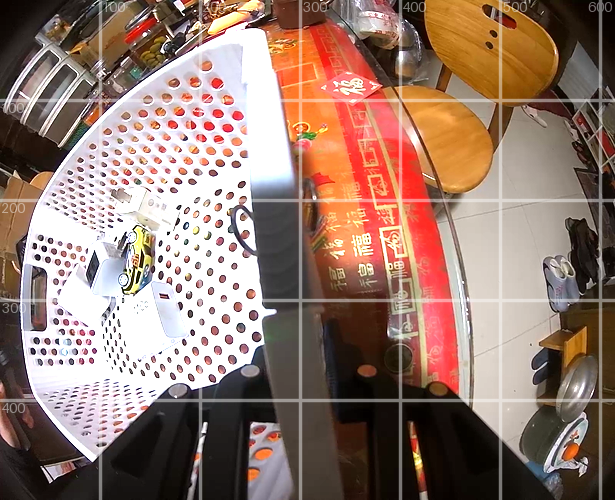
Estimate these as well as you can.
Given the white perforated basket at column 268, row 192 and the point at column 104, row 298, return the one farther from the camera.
point at column 104, row 298
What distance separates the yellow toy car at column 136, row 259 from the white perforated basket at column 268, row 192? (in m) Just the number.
0.190
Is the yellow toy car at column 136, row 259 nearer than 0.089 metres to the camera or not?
No
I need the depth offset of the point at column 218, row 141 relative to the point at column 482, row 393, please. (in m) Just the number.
-0.540
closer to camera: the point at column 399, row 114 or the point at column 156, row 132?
point at column 156, row 132
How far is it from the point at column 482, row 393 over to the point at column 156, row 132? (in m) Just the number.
1.247
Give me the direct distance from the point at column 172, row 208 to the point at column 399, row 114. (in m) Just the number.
0.237
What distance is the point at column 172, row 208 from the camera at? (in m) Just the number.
0.192
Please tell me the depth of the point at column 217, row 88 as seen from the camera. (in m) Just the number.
0.111
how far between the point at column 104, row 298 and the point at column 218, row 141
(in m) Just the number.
0.202
